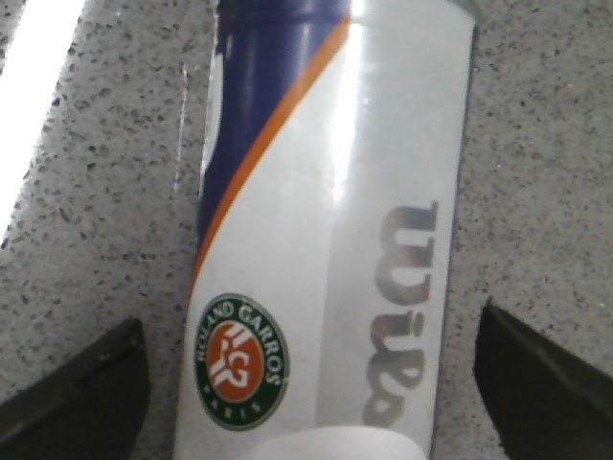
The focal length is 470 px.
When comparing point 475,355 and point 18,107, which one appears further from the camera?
point 18,107

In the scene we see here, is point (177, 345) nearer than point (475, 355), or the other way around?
point (475, 355)

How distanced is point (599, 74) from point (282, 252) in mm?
211

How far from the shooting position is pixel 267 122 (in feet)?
0.321

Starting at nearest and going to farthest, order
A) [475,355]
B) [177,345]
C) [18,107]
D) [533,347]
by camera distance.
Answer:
[533,347] < [475,355] < [18,107] < [177,345]

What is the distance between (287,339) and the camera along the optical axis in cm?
9.9

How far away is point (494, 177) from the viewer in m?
0.208

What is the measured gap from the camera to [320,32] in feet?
0.309

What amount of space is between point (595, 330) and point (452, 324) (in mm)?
88

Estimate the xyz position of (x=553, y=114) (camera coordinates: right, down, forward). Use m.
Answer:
(0.115, -0.048, 0.219)

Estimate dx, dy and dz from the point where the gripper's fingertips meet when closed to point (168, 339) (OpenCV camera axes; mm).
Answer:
(-48, 8, 42)

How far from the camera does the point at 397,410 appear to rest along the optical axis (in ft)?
0.345

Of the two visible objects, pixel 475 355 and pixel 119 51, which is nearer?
pixel 475 355

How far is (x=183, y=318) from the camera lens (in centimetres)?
16.0

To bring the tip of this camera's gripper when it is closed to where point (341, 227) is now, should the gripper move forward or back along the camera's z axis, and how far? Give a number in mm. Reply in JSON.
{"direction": "back", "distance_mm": 19}

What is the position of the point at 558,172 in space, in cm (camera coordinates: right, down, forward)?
(11.9, -2.2, 22.2)

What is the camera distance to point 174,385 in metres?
0.160

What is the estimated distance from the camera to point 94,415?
0.088 metres

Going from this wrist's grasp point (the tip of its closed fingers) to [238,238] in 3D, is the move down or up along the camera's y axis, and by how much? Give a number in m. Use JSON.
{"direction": "up", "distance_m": 0.028}

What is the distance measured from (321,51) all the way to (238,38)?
0.063 ft

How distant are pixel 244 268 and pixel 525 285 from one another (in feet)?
0.539

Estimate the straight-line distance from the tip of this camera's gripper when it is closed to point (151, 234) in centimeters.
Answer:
7.1

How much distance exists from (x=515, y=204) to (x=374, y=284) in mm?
139

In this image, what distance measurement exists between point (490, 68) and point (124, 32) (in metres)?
0.147

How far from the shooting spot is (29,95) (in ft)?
0.461

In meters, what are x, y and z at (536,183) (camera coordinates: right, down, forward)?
(0.107, -0.016, 0.217)

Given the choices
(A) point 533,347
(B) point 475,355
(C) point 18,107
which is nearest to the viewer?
(A) point 533,347
